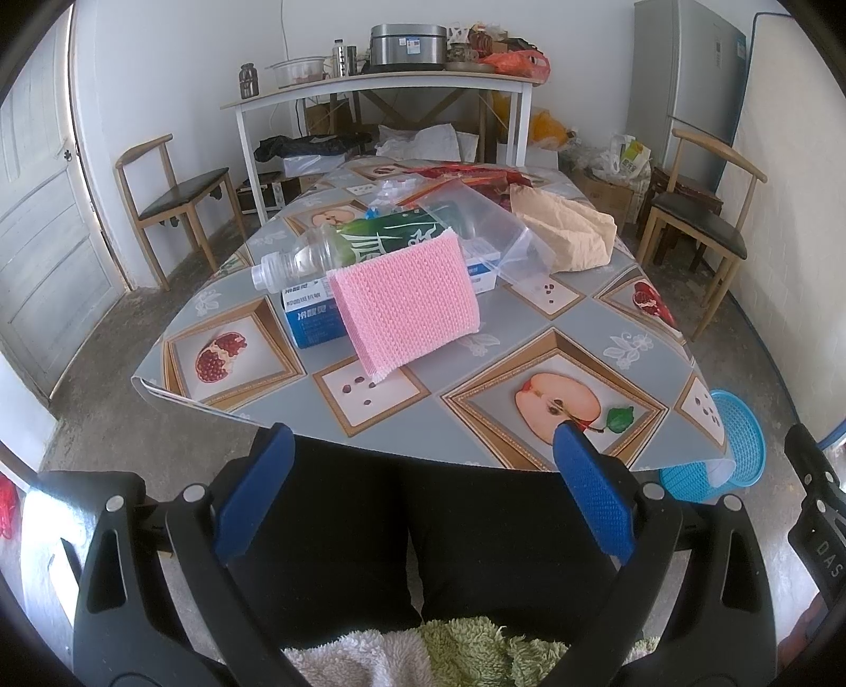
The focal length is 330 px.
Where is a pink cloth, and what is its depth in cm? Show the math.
Location: (405, 304)
Edge pixels: (347, 329), (471, 285)
Size in pixels = sqrt((471 - 347)**2 + (329 - 285)**2) = 132 px
Actual size ~ 10.9 cm
Distance from the camera = focal length * actual size / size in pixels = 330 * 10.9 / 132 = 27.2 cm
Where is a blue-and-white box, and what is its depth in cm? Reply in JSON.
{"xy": [312, 317], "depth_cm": 26.5}
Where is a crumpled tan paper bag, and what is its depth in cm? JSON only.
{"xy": [569, 233], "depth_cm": 32.7}
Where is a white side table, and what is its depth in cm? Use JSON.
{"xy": [388, 81], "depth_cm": 83.4}
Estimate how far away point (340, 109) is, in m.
1.60
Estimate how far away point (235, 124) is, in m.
1.46
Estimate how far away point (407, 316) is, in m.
0.26
